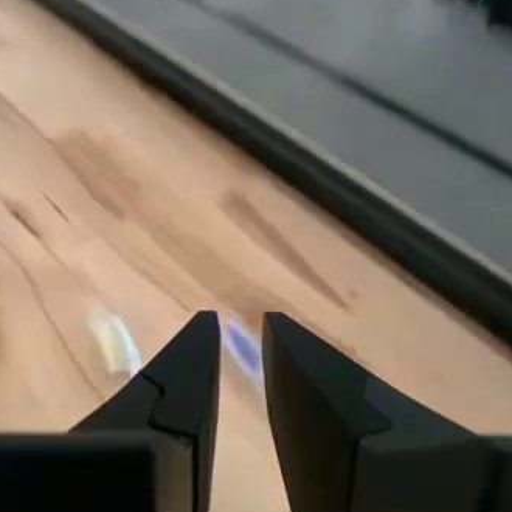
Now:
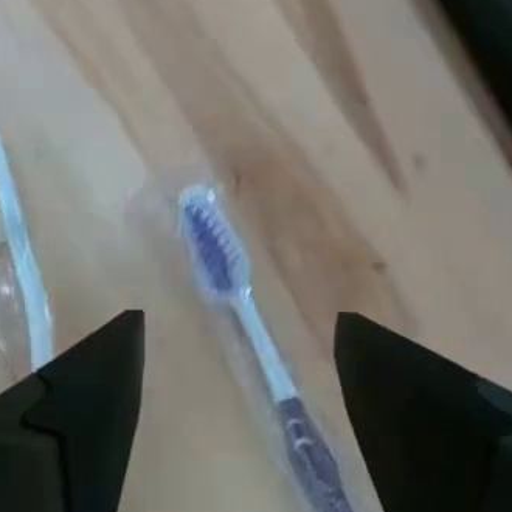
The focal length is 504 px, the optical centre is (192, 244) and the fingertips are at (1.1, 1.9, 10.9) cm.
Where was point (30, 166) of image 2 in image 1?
[139, 330]
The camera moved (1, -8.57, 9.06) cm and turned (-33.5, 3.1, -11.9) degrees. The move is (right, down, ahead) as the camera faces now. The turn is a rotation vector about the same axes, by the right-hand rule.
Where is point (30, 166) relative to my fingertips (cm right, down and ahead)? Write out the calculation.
In image 1: (139, 330)
Lens distortion: small
Without the rotation = (139, 330) rotated by (33.5, -3.1, 11.9) degrees = (120, 5)
Disparity in y = 5 − 166 = -161 px
Pixels from centre = 5 − 244 = -239 px
Depth = (focal length × move down − pixels from centre × move ahead) ÷ disparity = (504 × (-8.57) − (-239) × 9.06) ÷ (-161) = (-4319.28 − (-2165.34)) ÷ (-161) = -2153.94 ÷ (-161) = 13.4 cm
Right of the camera = (x − centre x) × depth ÷ focal length = (30 − 192) × 13.4 ÷ 504 = -4.3 cm
Down from the camera = (y − centre y) × depth ÷ focal length = (166 − 244) × 13.4 ÷ 504 = -2.1 cm
Offset = (right, down, depth) − fingertips = (-4.3, -2.1, 13.4) − (1.1, 1.9, 10.9) = (-5.4, -4.0, 2.5) cm
Between the fingers? no
